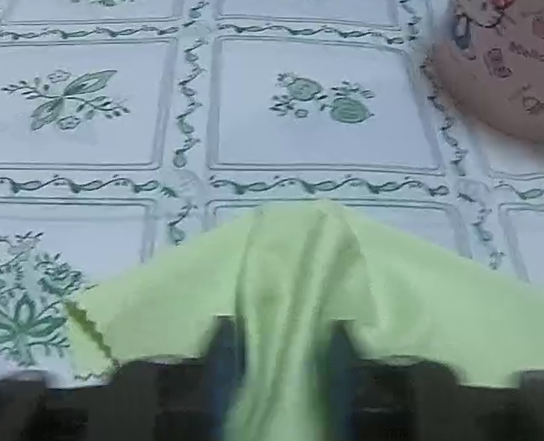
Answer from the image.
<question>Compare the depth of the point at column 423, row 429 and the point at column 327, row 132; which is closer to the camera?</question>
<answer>I'd say the point at column 423, row 429.</answer>
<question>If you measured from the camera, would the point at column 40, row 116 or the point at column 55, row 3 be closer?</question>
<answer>It's the point at column 40, row 116.</answer>
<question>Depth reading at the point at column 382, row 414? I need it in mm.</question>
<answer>The point at column 382, row 414 sits about 93 millimetres away.</answer>
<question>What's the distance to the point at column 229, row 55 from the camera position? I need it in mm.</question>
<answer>About 248 millimetres from the camera.</answer>
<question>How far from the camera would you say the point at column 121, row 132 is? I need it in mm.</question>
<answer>Approximately 218 millimetres.</answer>
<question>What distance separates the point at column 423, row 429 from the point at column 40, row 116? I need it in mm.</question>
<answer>I'd say 190 millimetres.</answer>
